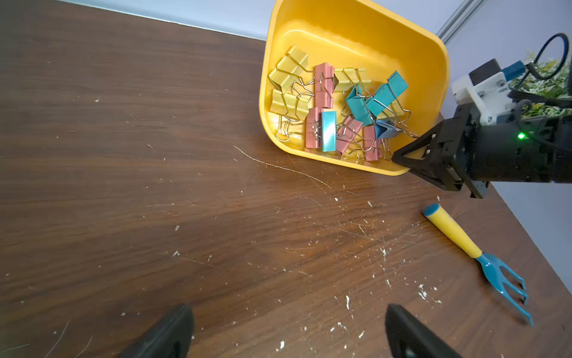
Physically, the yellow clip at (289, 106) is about 0.05 m in length.
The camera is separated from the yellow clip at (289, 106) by 0.26 m.
